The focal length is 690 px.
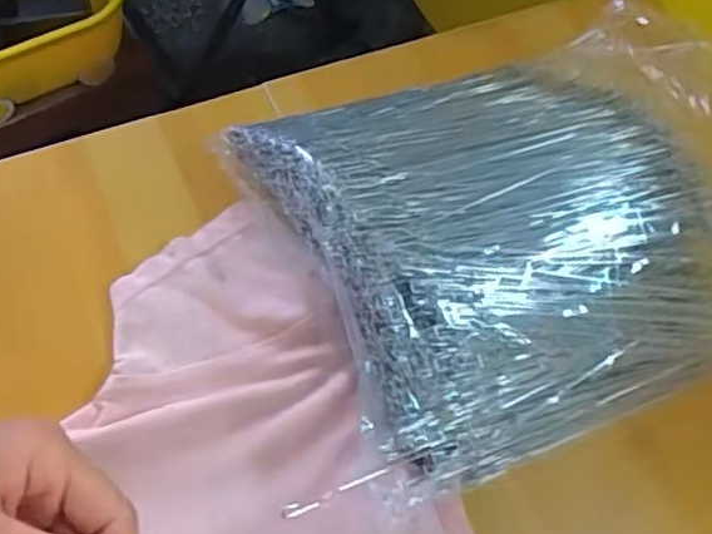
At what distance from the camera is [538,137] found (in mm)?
353

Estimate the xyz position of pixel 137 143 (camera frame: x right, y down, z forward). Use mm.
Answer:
(-132, -74, 401)

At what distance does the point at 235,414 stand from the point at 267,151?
0.426 ft

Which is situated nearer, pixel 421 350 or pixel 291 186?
pixel 421 350

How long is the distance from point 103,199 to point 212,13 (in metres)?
0.782

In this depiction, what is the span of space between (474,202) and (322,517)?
155 millimetres

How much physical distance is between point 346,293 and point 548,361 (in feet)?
0.300

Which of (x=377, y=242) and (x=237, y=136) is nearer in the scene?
(x=377, y=242)

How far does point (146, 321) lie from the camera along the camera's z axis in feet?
1.129

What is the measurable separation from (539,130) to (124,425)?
243 millimetres

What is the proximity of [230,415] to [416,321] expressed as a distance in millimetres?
101

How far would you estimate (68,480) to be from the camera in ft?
0.841

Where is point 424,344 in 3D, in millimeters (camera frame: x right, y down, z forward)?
(27, 32, 314)

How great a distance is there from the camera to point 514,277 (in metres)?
0.326

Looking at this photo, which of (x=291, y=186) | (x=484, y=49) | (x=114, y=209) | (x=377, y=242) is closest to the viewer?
(x=377, y=242)

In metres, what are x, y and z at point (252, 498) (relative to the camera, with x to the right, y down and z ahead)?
(-0.048, 0.103, 0.327)

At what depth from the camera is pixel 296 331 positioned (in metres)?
0.358

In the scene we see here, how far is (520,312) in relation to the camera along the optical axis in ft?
1.071

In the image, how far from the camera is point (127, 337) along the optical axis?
1.117ft

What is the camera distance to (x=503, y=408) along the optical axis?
1.074 feet

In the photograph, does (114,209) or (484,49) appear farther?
(484,49)

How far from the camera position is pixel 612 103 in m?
0.366

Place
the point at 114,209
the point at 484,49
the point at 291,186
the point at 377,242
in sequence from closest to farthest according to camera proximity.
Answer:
the point at 377,242 → the point at 291,186 → the point at 114,209 → the point at 484,49
